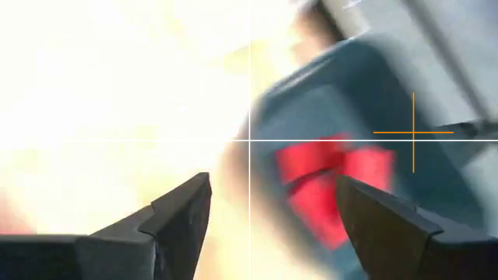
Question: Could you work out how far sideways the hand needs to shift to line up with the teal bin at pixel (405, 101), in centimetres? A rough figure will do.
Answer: 12 cm right

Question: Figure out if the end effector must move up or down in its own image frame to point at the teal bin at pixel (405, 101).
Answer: up

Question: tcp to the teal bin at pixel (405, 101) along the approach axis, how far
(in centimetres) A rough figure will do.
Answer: ~12 cm

